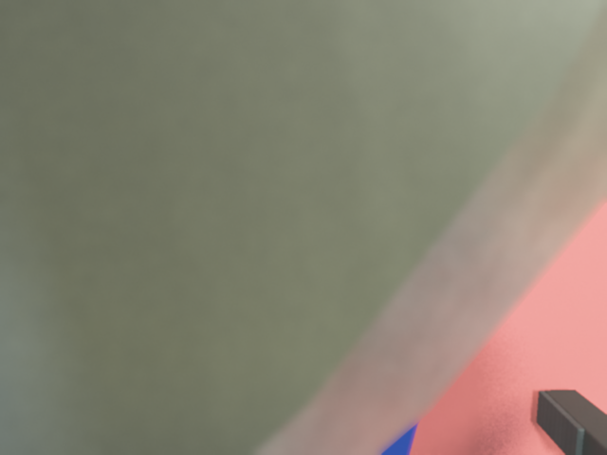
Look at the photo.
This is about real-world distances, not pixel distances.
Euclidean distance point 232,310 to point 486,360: 134 mm
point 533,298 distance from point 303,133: 132 mm
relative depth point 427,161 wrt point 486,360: -119 mm
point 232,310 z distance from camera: 7 mm
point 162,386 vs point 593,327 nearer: point 162,386
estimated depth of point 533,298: 122 mm
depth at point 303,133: 6 mm
